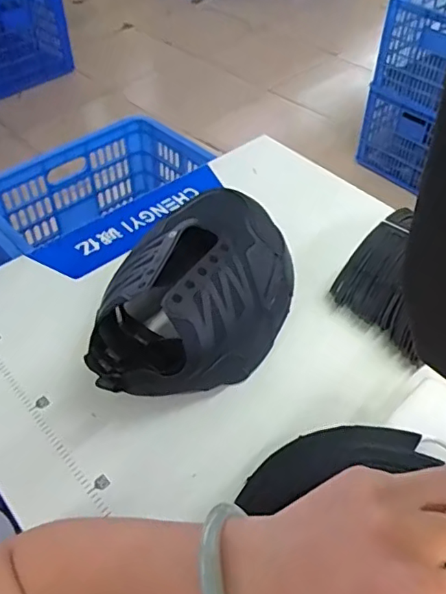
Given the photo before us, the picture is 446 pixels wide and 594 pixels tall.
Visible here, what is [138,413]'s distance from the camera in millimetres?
487

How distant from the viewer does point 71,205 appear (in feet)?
3.856

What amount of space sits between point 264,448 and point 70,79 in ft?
8.278

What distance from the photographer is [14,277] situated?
0.597 metres

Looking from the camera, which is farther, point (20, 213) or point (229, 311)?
point (20, 213)

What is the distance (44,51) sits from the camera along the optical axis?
2.416m

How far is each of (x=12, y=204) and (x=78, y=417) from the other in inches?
27.00

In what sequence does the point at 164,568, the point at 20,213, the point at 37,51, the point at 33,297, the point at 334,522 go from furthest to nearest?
1. the point at 37,51
2. the point at 20,213
3. the point at 33,297
4. the point at 164,568
5. the point at 334,522

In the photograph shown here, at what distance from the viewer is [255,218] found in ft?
1.767

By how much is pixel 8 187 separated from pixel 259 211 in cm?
66.9

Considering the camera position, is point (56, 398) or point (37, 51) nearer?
point (56, 398)

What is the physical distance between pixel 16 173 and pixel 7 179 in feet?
0.070

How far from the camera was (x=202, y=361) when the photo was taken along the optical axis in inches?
17.78

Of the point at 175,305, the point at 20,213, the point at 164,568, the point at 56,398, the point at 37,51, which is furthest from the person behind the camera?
the point at 37,51

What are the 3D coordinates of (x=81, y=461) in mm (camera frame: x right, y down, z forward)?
(-120, 139, 463)

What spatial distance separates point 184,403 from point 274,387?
8.6cm

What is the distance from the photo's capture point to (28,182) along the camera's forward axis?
1060mm

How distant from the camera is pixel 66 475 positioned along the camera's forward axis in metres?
0.455

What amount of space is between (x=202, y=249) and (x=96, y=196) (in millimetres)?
773

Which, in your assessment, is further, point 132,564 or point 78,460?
point 78,460

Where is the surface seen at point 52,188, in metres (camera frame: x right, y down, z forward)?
(-0.350, -0.224, 1.111)

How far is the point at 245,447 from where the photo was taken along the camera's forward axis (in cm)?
47.0

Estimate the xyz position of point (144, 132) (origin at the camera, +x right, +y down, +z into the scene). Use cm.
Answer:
(-17.2, -36.0, 118.4)
